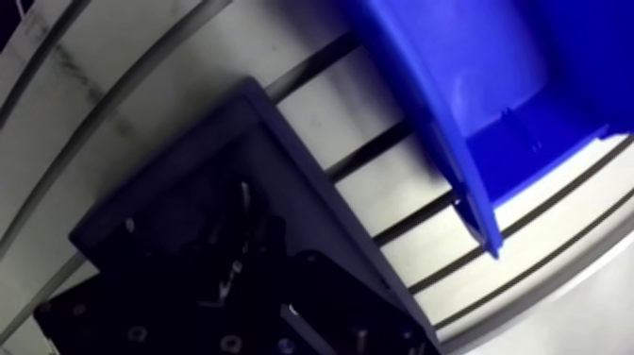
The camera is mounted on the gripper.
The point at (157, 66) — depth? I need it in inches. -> Somewhere near 5.9 in.
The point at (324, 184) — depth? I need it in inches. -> Somewhere near 6.4 in.
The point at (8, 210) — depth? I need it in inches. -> Somewhere near 7.2 in.
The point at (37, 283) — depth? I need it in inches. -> Somewhere near 8.4 in.
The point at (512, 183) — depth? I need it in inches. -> Somewhere near 5.9 in.
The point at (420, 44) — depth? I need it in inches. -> Somewhere near 5.9 in.
